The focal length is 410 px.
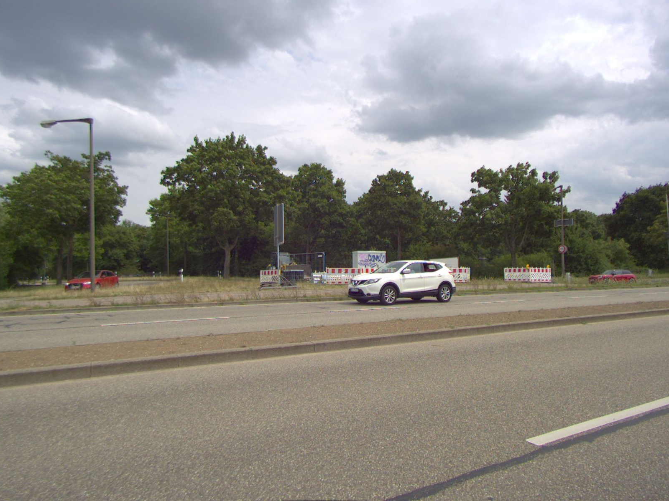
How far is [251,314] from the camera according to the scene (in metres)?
10.7

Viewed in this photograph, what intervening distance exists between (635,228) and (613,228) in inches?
111

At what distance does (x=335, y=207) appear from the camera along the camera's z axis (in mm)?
49344

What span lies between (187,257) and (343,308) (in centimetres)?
6150

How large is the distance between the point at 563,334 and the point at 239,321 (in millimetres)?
6579

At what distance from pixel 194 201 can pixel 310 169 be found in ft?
52.0

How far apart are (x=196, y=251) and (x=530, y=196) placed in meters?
49.9

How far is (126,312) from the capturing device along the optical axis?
11.0 metres

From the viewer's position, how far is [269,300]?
15.1 metres

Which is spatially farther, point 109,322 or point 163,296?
point 163,296

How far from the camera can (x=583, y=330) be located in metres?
8.45

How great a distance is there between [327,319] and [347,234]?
4290 centimetres

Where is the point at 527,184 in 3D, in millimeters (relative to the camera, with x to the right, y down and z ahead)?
(18430, -6061, 40153)

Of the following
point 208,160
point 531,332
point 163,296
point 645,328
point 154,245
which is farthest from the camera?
point 154,245

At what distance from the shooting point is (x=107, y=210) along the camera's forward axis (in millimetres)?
29214

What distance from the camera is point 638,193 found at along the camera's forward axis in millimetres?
58176

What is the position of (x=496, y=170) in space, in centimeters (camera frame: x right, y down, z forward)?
(1683, -802, 4347)

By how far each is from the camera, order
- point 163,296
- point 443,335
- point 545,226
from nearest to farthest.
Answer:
point 443,335, point 163,296, point 545,226

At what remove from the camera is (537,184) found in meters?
40.6

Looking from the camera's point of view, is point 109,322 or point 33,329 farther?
point 109,322

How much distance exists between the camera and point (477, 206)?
4295 centimetres

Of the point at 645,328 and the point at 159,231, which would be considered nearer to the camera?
the point at 645,328

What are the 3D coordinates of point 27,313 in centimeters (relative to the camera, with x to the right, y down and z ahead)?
(-844, 166, 1101)
